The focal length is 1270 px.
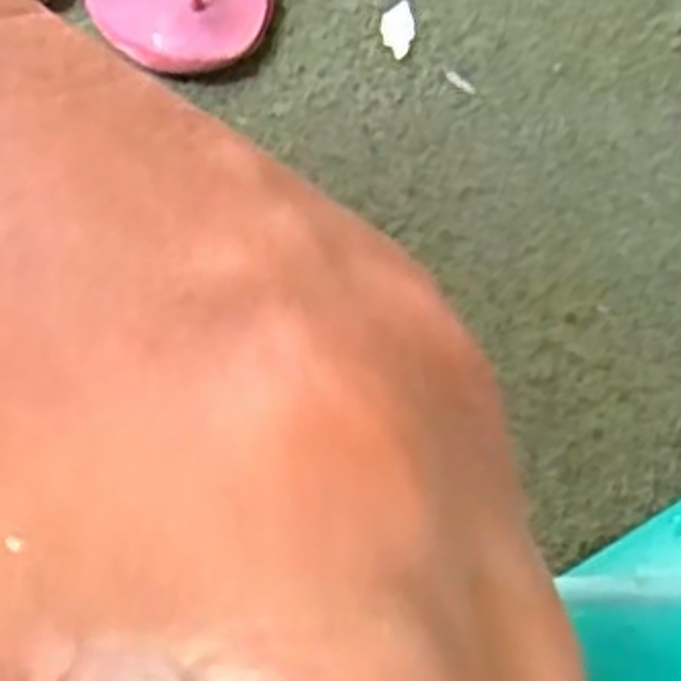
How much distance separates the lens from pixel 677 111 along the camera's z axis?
608 millimetres

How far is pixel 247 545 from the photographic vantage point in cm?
10.4

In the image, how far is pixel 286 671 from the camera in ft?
0.353

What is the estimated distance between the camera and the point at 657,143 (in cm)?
59.8

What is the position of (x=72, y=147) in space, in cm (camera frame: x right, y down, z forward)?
(-2.5, -1.8, 11.8)

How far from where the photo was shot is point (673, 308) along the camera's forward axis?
55.5 centimetres

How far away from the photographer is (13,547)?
10.9 centimetres

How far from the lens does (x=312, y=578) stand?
104 mm

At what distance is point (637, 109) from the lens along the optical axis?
0.605 meters

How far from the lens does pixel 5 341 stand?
0.108 metres
